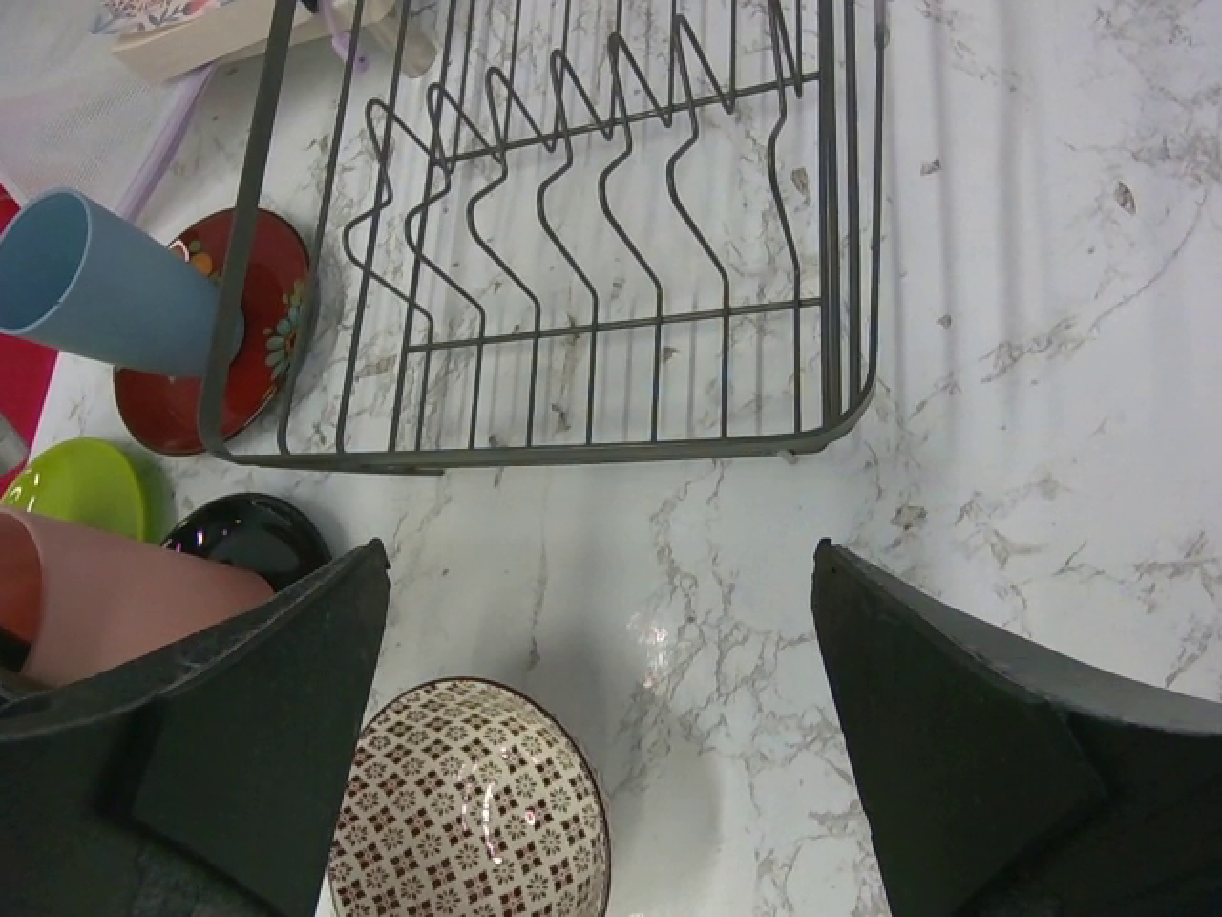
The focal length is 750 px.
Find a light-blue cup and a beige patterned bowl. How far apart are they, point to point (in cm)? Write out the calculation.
Light-blue cup: pixel (90, 287), depth ≈ 35.1 cm
Beige patterned bowl: pixel (472, 812), depth ≈ 25.4 cm
Offset in the image plane ≈ 28.4 cm
Depth offset = 35.1 - 25.4 = 9.7 cm
Straight-line distance = √(offset in the image plane² + depth offset²) = √(28.4² + 9.7²) = 30.0 cm
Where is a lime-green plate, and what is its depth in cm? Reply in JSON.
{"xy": [83, 482], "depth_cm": 46.8}
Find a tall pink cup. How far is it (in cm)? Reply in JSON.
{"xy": [96, 600], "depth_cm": 28.9}
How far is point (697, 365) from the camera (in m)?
0.341
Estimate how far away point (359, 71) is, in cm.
47.7
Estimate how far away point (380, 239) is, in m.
0.435
